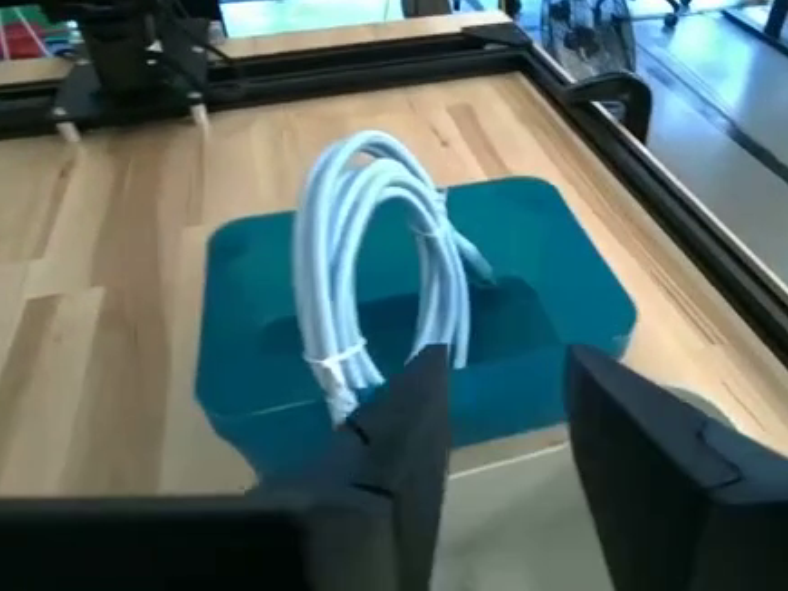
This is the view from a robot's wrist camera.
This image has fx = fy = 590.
Q1. Tell me whether the teal bin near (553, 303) is left or right of the end effector.
A1. right

Q2. fingertips to the teal bin, forward component along the tool axis only? (Unit: cm) Just the number.
A2. 21.0

